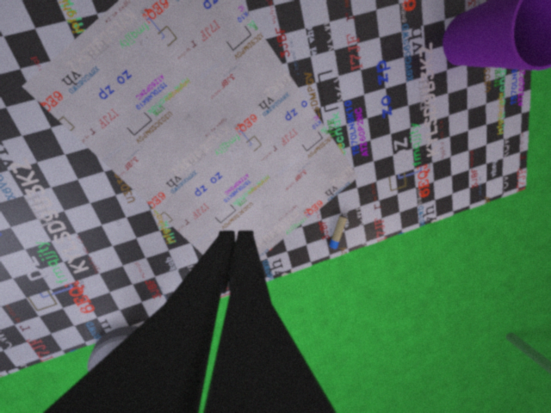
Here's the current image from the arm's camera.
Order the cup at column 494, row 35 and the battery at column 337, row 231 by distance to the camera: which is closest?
The cup.
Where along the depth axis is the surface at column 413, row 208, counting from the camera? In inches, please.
About 17.2 inches.
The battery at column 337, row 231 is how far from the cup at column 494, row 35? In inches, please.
About 10.0 inches.
